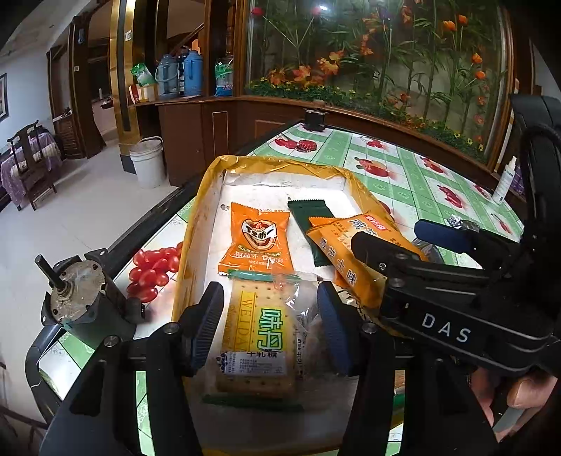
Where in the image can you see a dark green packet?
(310, 214)

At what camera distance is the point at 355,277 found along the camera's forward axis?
14.6cm

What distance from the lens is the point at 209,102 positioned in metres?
1.18

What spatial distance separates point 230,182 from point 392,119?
1.24m

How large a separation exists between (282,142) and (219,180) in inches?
9.29

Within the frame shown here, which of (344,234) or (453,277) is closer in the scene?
(453,277)

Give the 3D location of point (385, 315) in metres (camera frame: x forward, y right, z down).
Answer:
(0.077, 0.049, 0.036)

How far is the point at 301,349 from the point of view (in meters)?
0.12

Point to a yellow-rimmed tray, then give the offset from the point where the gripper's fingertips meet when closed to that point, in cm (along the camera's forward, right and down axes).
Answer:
(196, 217), offset (4.2, -6.1, -4.5)

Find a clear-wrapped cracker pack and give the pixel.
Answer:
[258,336]

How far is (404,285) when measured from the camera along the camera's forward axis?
71 mm

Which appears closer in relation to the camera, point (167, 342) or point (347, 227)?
point (167, 342)

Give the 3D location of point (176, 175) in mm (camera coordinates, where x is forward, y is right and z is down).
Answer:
(1596, -754, -438)

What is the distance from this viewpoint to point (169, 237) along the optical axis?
0.21 meters

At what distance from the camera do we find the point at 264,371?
113 millimetres

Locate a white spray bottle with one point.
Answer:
(503, 186)

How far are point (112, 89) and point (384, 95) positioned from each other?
90.53 inches

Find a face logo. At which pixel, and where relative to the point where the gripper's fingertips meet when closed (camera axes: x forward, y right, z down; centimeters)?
(258, 242), offset (6.8, -1.1, -2.4)

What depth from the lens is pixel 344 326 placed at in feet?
0.26

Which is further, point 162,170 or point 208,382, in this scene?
point 162,170

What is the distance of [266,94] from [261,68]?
0.676 feet

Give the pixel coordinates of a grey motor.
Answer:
(77,308)

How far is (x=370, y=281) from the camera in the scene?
0.13 metres
